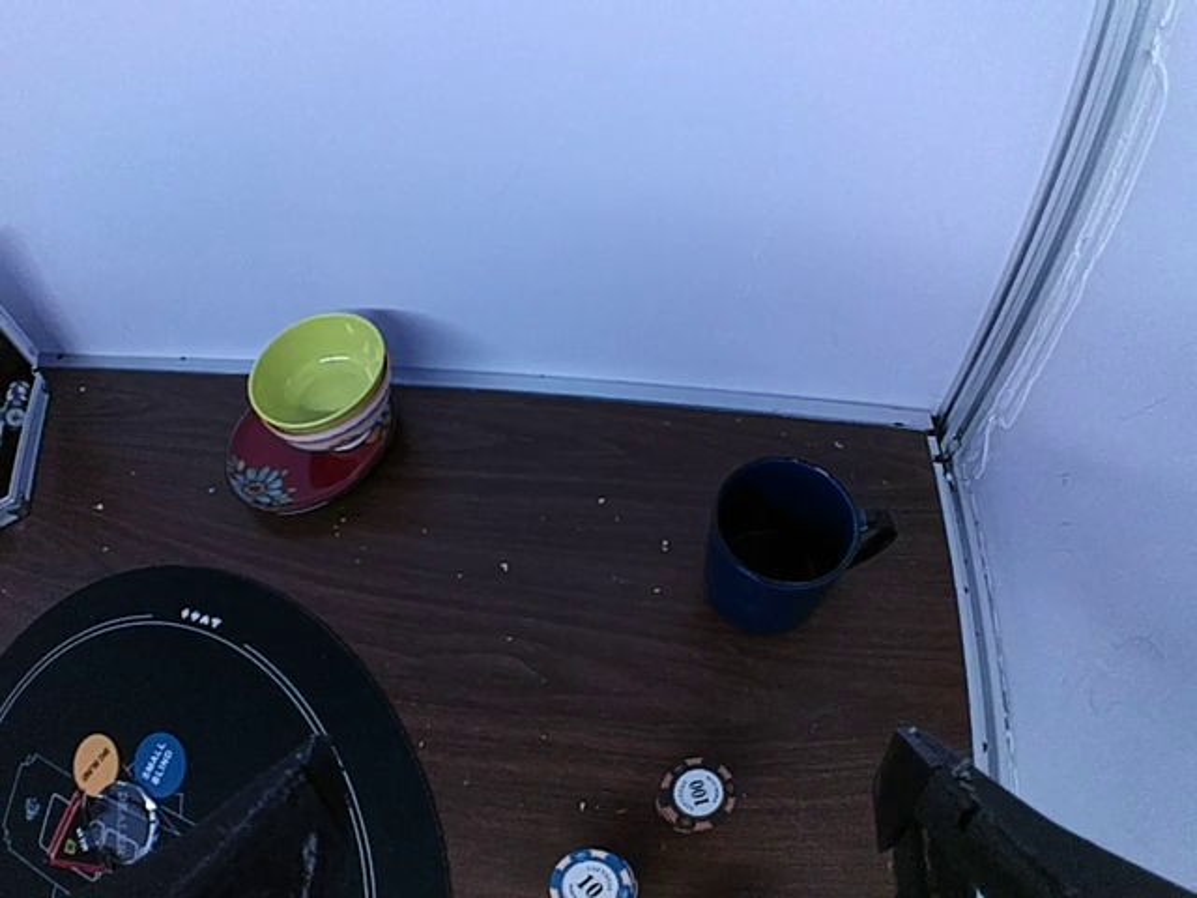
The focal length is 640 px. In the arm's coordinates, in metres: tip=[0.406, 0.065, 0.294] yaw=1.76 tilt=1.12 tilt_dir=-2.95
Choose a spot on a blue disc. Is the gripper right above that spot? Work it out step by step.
Blue disc: pixel (159, 762)
Spot straight below the gripper: (629, 863)
Offset right in the picture ≈ -0.323 m
Offset up in the picture ≈ 0.028 m
Picture right, in the arm's axes = (cos(yaw), sin(yaw)) = (cos(1.76), sin(1.76)) = (-0.188, 0.982)
Picture up, in the arm's axes = (-sin(yaw), cos(yaw)) = (-0.982, -0.188)
Move = offset right × picture right + offset up × picture up = -0.323 × (-0.188, 0.982) + 0.028 × (-0.982, -0.188) = (0.033, -0.322) m
Goal = tip + move = (0.406, 0.065) + (0.033, -0.322) = (0.439, -0.257) m
Distance to move = √(0.033² + (-0.322)²) = 0.324 m
Lined up (within 0.02 m)? 0.324 ≥ 0.02, so no
